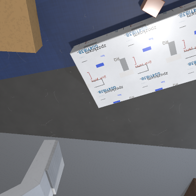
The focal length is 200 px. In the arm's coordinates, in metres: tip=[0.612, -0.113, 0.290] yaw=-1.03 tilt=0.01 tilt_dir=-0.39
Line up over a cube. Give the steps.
Cube: at (152, 4)
Where the gripper would land: (127, 34)
Offset right in the picture ≈ 0.035 m
Offset up in the picture ≈ 0.039 m
Picture right, in the arm's axes = (cos(yaw), sin(yaw)) = (cos(-1.03), sin(-1.03)) = (0.515, -0.857)
Picture up, in the arm's axes = (-sin(yaw), cos(yaw)) = (0.857, 0.515)
Move = offset right × picture right + offset up × picture up = 0.035 × (0.515, -0.857) + 0.039 × (0.857, 0.515) = (0.051, -0.010) m
Target = tip + move = (0.612, -0.113) + (0.051, -0.010) = (0.663, -0.123) m
Length of the move = √(0.051² + (-0.010)²) = 0.052 m
Lined up already (within 0.02 m)? 0.052 ≥ 0.02, so no
